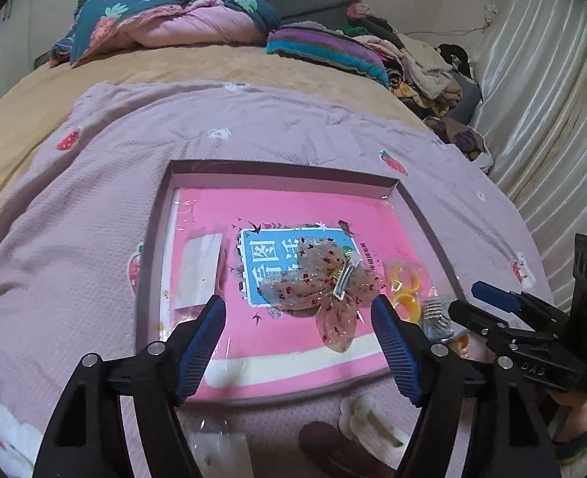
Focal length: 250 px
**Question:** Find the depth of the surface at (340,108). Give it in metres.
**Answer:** 0.533 metres.

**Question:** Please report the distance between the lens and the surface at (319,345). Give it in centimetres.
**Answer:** 19.4 centimetres.

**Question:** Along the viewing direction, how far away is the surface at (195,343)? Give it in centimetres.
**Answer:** 8.1 centimetres.

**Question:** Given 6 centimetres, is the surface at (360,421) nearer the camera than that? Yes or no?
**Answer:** No.

